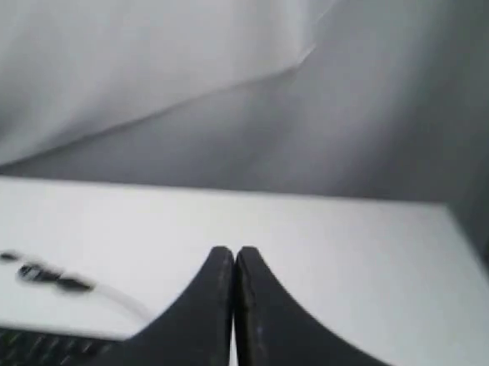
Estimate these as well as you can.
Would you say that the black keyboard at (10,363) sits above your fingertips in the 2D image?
no
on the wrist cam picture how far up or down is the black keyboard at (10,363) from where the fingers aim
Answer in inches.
10.3 down
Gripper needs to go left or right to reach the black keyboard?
left
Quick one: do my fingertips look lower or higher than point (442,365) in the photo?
higher
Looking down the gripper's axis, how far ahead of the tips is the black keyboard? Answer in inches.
9.8
